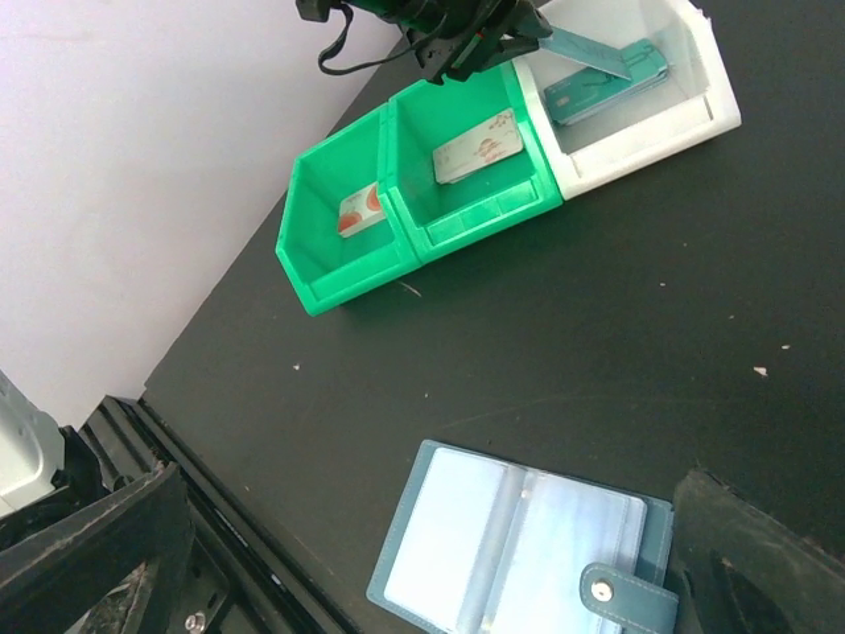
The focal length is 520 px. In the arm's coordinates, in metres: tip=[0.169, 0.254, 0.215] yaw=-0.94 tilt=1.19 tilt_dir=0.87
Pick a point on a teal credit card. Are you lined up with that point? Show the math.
Teal credit card: at (588, 91)
Going straight down, the gripper lands: below the image
Gap right in the image ≈ 0.053 m
Gap up in the image ≈ 0.402 m
Image right, in the arm's axes = (cos(yaw), sin(yaw)) = (cos(-0.94), sin(-0.94)) = (0.590, -0.808)
Image up, in the arm's axes = (-sin(yaw), cos(yaw)) = (0.808, 0.590)
Move = gap right × image right + gap up × image up = 0.053 × (0.590, -0.808) + 0.402 × (0.808, 0.590) = (0.356, 0.194) m
Target = tip + move = (0.169, 0.254) + (0.356, 0.194) = (0.525, 0.448) m
Length of the move = √(0.356² + 0.194²) = 0.405 m
Lined up (within 0.02 m)? 0.405 ≥ 0.02, so no
